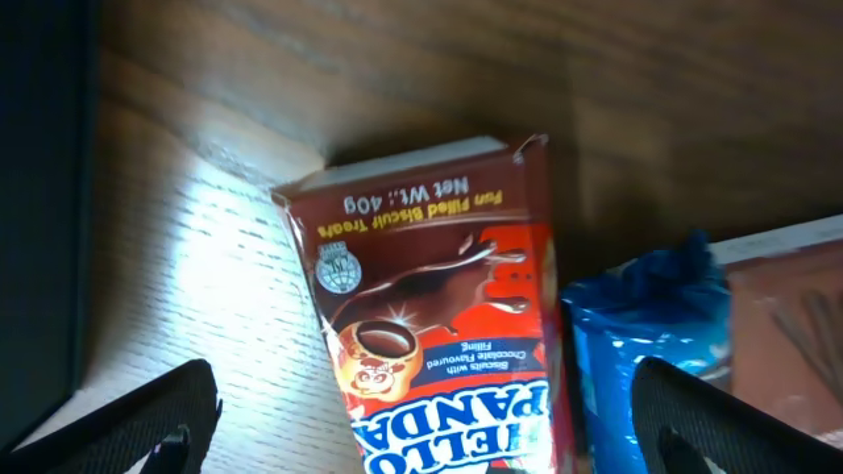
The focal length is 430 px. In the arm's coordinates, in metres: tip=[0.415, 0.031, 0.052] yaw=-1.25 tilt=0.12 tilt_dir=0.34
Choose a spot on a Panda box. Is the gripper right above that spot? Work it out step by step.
Panda box: pixel (435, 303)
Spot straight below the gripper: (417, 348)
Offset right in the image ≈ 0.004 m
Offset up in the image ≈ 0.012 m
Image right, in the arm's axes = (cos(yaw), sin(yaw)) = (cos(-1.25), sin(-1.25)) = (0.315, -0.949)
Image up, in the arm's axes = (-sin(yaw), cos(yaw)) = (0.949, 0.315)
Move = offset right × image right + offset up × image up = 0.004 × (0.315, -0.949) + 0.012 × (0.949, 0.315) = (0.013, 0.000) m
New position = tip + move = (0.415, 0.031) + (0.013, 0.000) = (0.428, 0.031) m
Distance to move = √(0.013² + 0.000²) = 0.013 m
Lined up (within 0.02 m)? 0.013 < 0.02, so yes
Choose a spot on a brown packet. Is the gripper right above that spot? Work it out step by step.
Brown packet: pixel (790, 316)
Spot straight below the gripper: (417, 348)
Offset right in the image ≈ 0.111 m
Offset up in the image ≈ 0.000 m
Image right, in the arm's axes = (cos(yaw), sin(yaw)) = (cos(-1.25), sin(-1.25)) = (0.315, -0.949)
Image up, in the arm's axes = (-sin(yaw), cos(yaw)) = (0.949, 0.315)
Move = offset right × image right + offset up × image up = 0.111 × (0.315, -0.949) + 0.000 × (0.949, 0.315) = (0.035, -0.105) m
New position = tip + move = (0.415, 0.031) + (0.035, -0.105) = (0.450, -0.074) m
Distance to move = √(0.035² + (-0.105)²) = 0.111 m
Lined up (within 0.02 m)? 0.111 ≥ 0.02, so no
